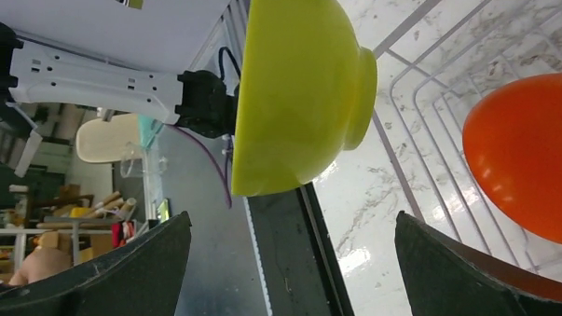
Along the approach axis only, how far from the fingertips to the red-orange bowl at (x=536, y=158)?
about 4.8 cm

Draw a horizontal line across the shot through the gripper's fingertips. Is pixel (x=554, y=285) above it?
no

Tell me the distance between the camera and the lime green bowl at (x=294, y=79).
about 13.7 cm

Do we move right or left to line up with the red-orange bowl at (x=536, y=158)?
right

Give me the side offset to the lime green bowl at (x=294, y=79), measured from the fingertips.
0.1 cm right

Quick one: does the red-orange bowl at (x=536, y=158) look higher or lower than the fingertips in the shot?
higher

